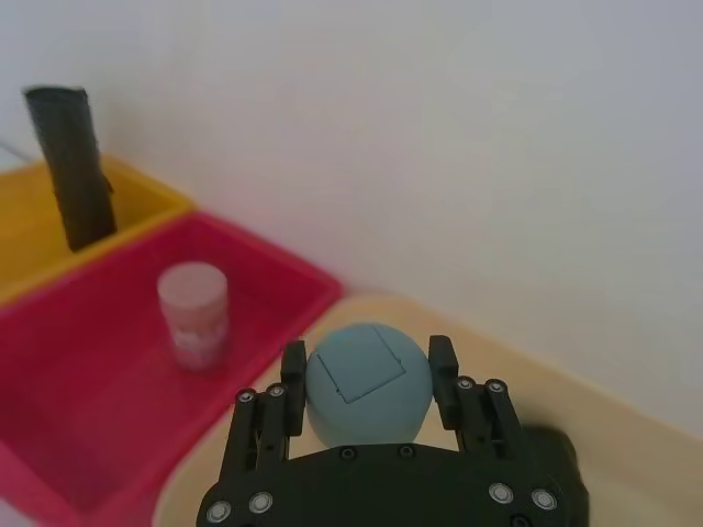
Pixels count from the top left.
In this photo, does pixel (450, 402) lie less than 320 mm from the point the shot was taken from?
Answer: yes
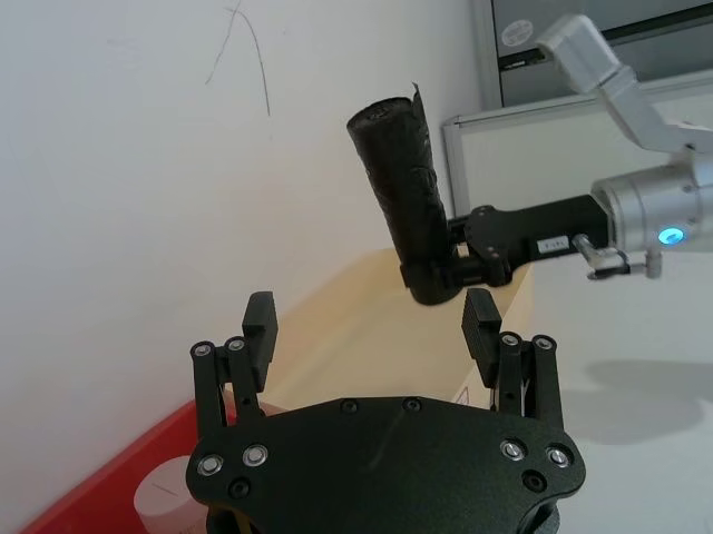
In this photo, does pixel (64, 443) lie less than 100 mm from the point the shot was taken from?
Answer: no
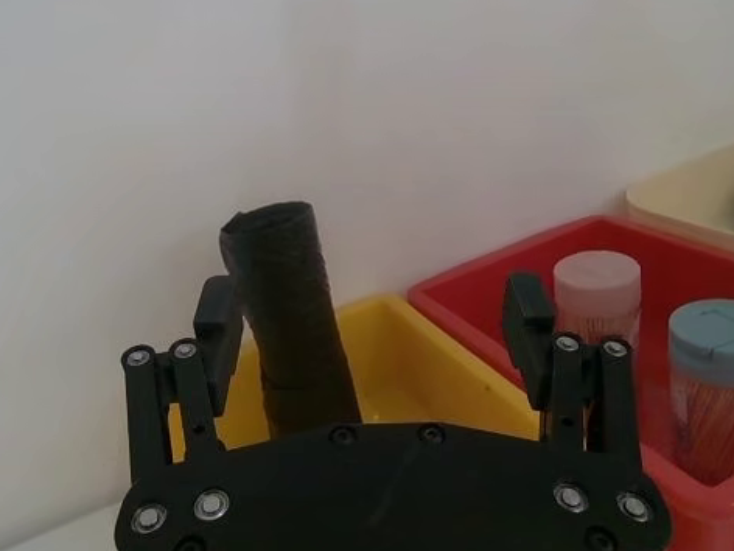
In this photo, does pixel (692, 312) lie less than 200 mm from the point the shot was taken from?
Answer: no
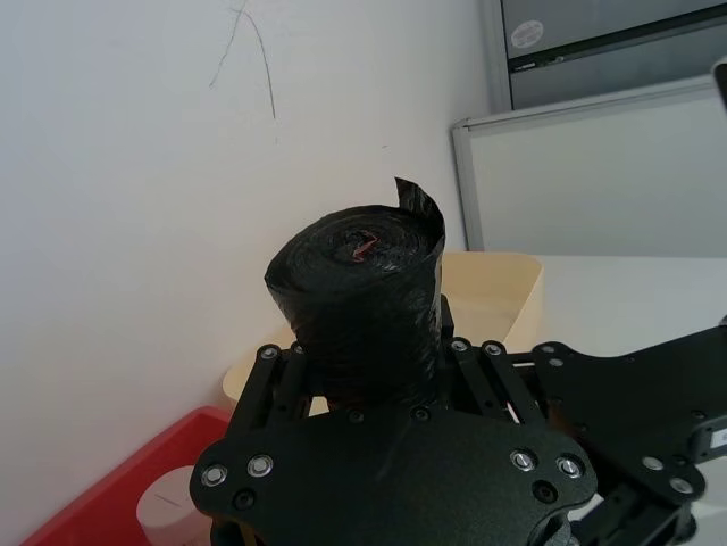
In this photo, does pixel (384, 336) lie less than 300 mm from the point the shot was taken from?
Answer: yes
